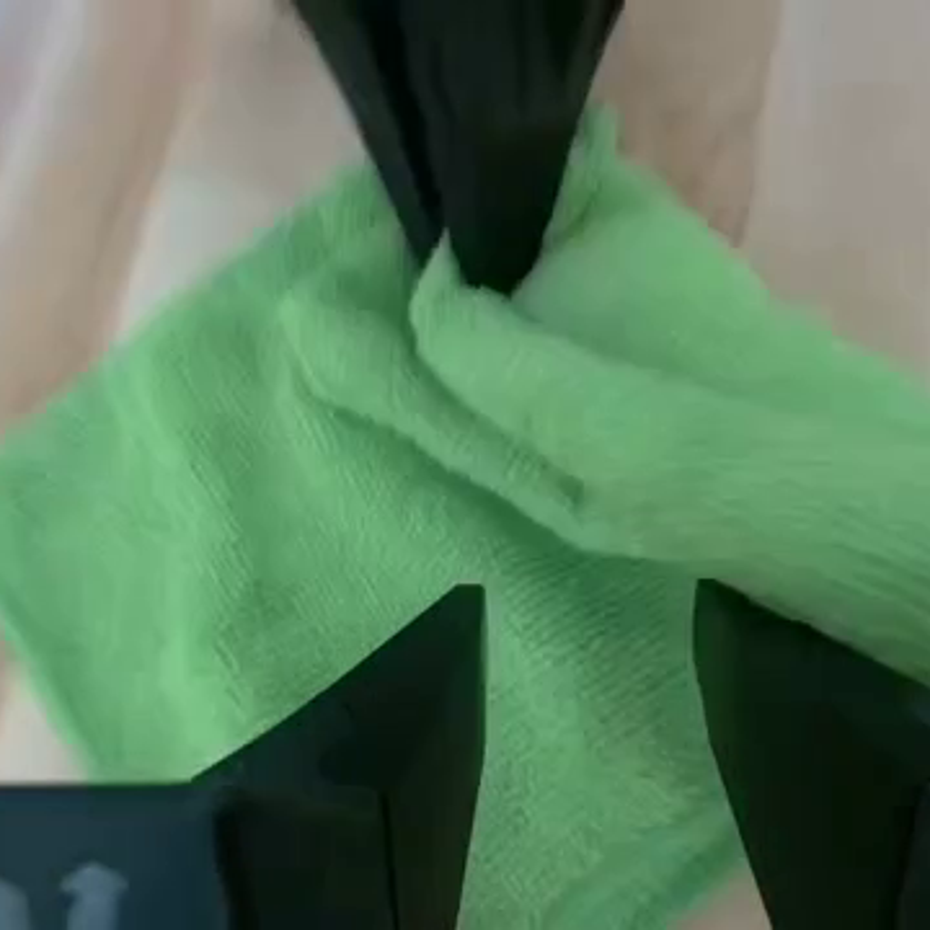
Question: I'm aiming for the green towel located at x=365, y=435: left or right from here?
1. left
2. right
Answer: 1.

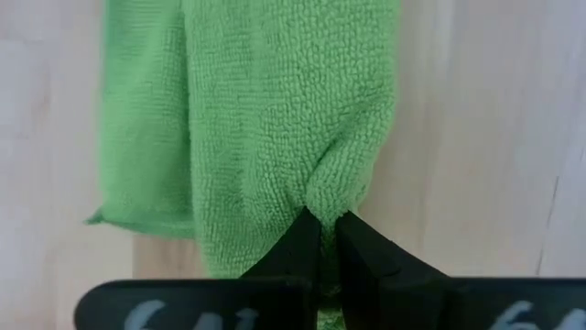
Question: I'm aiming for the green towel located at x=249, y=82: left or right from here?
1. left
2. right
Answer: 1.

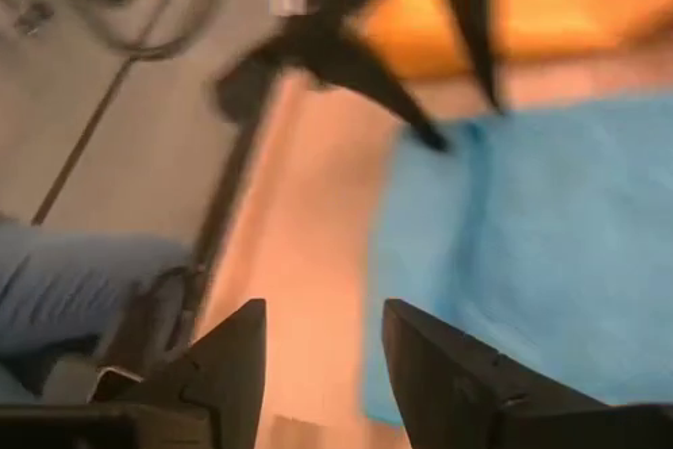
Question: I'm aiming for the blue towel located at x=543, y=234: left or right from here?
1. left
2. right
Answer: 2.

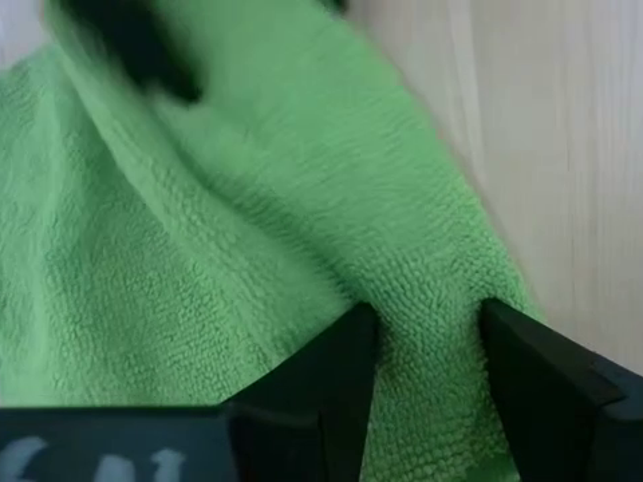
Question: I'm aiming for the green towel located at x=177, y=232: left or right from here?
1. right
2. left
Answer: 2.

